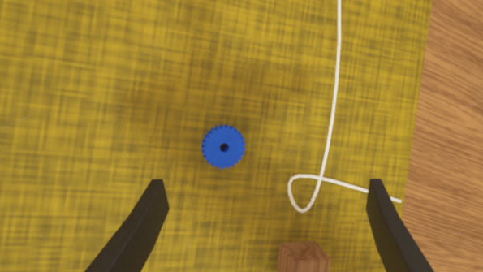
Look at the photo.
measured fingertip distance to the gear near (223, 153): 11.1 centimetres
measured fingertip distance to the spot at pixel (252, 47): 15.2 centimetres
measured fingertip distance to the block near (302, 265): 14.1 centimetres
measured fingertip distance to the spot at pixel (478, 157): 30.5 centimetres
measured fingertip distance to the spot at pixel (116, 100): 15.6 centimetres
